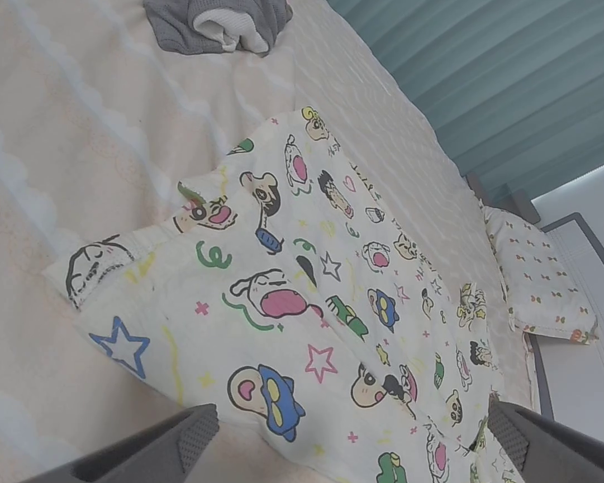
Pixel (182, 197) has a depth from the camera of 0.189 m.
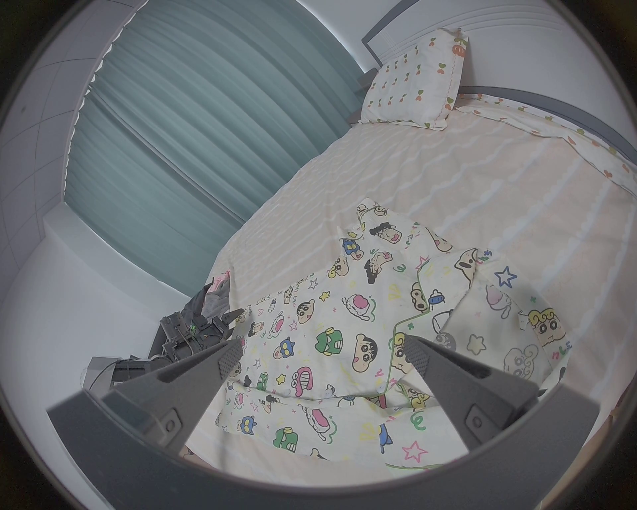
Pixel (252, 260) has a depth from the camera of 0.727 m.
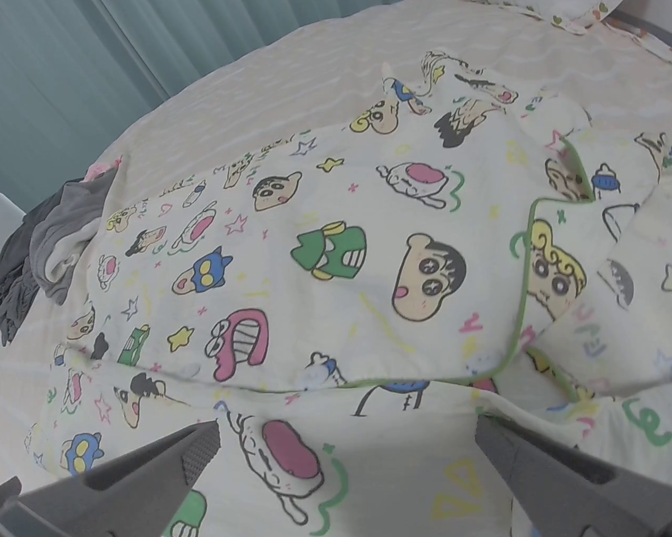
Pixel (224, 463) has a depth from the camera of 0.105 m.
